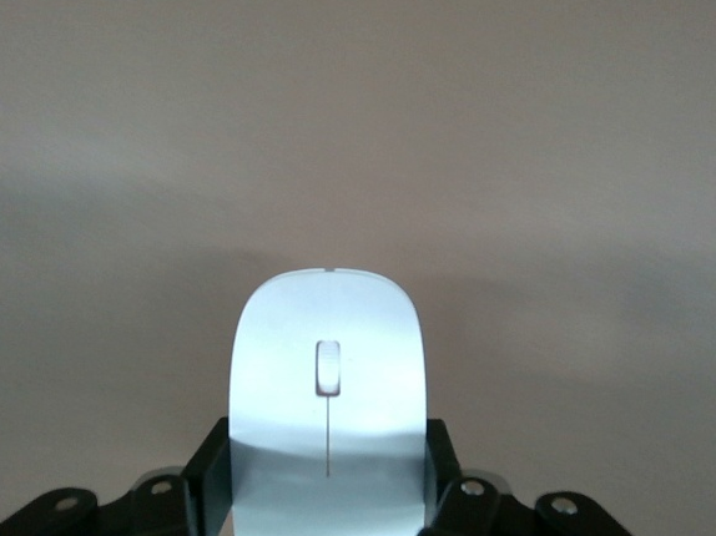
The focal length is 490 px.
How far into the scene is the point at column 174, row 344, counting from the camera?
Answer:
Estimated at 24.9 cm.
Give an estimate of the distance between the point at column 276, row 395 and the point at column 114, row 111.
Answer:
I get 18.0 cm.
closer one? the point at column 276, row 395 / the point at column 141, row 262
Answer:
The point at column 276, row 395 sits closer.
